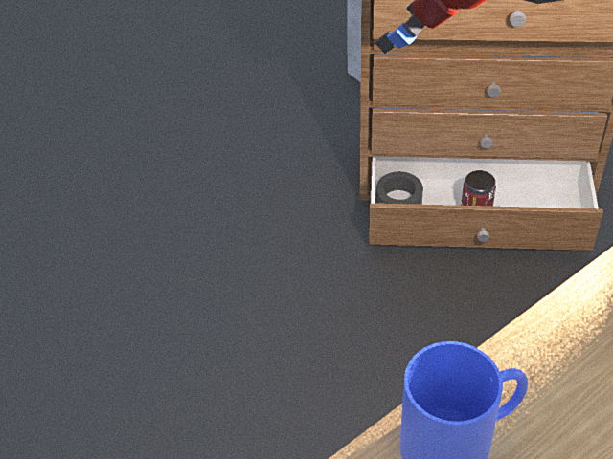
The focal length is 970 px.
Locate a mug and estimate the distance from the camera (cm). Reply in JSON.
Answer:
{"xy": [455, 397], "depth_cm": 92.5}

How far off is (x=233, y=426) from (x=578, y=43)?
1035 millimetres

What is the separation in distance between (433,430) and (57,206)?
5.635 feet

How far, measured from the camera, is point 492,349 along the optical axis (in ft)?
3.256

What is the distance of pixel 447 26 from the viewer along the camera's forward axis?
5.729 feet

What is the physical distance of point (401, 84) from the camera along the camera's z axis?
205.7cm

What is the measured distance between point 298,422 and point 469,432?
115.5cm

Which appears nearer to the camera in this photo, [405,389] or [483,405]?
[405,389]

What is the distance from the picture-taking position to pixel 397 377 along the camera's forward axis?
200.8cm

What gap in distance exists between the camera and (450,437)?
0.825 meters

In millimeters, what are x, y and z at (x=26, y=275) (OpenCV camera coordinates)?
(-641, 106, 2226)

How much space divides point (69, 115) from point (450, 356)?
1.925 m

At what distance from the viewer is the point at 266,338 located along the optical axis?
82.14 inches

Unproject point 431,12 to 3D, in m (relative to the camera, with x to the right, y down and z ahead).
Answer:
(0.112, -0.194, 0.866)

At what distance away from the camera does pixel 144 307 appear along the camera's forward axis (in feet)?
7.065

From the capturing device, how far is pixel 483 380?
0.876 metres
